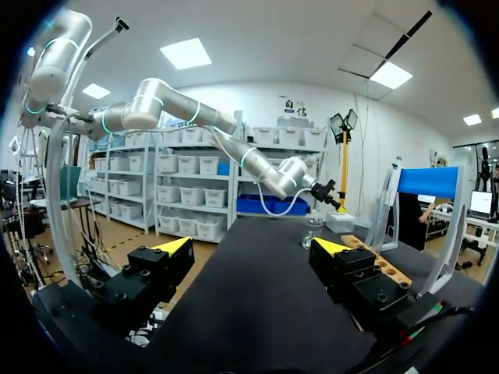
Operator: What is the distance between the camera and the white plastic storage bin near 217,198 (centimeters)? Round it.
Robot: 207
